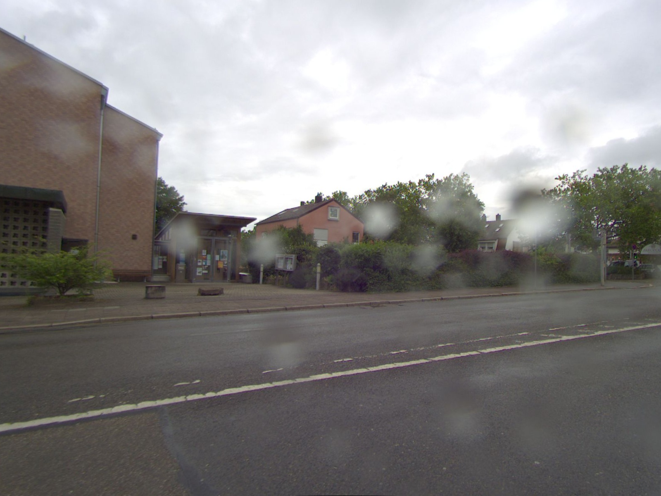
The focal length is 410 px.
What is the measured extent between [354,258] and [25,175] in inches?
627

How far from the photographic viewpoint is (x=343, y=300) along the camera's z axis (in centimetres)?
1324

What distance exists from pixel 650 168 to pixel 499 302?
142 feet

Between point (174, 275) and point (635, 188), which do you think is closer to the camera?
point (174, 275)

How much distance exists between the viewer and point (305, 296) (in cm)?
1411

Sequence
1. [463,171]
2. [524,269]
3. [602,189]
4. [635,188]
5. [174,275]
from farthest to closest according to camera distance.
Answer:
[463,171] > [602,189] > [635,188] > [174,275] > [524,269]

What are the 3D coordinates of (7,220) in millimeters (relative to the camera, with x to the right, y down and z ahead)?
(-12623, -1027, 16485)

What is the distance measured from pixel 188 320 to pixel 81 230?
1474 centimetres

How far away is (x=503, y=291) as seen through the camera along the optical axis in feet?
56.8

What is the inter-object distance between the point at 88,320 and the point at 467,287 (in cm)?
1467

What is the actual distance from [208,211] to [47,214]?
8.77 meters

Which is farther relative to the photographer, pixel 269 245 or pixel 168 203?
pixel 168 203

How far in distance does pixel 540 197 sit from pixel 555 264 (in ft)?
101

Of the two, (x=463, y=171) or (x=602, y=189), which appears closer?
(x=602, y=189)

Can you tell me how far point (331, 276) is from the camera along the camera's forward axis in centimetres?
1739

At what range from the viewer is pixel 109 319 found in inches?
385

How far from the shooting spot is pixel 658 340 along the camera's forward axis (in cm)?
682

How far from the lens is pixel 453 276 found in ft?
64.3

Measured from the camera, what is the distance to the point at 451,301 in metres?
12.9

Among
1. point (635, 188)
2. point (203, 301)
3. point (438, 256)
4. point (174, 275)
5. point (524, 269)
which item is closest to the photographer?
point (203, 301)

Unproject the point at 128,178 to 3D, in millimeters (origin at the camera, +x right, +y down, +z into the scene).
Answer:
(-11705, -3888, 24197)

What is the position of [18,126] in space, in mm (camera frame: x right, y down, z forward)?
(-14501, -5422, 19619)

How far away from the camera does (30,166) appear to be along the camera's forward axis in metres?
19.8
